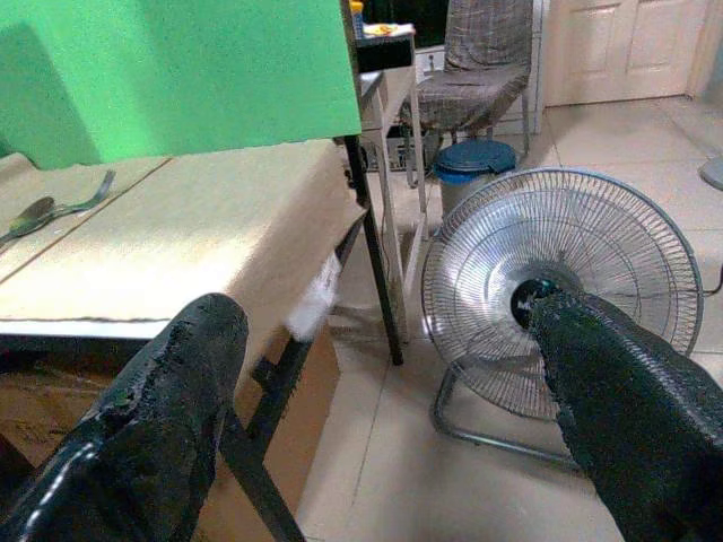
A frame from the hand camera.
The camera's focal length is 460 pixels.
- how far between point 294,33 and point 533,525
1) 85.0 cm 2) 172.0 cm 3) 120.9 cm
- 1)
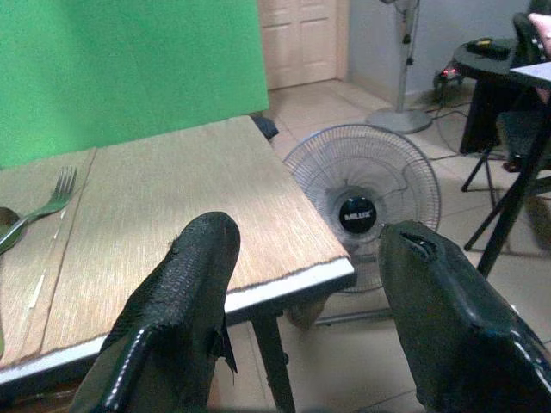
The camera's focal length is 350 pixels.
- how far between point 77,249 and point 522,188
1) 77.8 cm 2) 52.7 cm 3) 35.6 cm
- 1)
